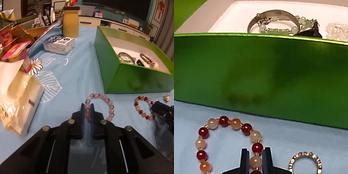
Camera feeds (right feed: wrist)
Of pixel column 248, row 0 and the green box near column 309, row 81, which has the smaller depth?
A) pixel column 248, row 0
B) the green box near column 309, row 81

B

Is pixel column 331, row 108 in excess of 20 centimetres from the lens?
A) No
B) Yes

A

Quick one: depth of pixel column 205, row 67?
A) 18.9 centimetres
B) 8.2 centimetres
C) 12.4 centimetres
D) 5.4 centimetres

C

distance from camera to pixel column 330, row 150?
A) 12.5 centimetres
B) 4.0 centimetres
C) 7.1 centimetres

A

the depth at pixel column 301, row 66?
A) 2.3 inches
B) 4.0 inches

B

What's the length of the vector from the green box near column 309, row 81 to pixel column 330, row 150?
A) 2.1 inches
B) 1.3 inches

A

